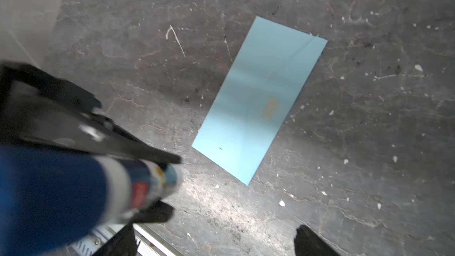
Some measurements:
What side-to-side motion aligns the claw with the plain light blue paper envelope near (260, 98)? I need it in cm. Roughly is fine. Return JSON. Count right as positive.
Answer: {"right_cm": 7}
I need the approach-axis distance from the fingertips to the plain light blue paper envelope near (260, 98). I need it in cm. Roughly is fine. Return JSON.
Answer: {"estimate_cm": 19}
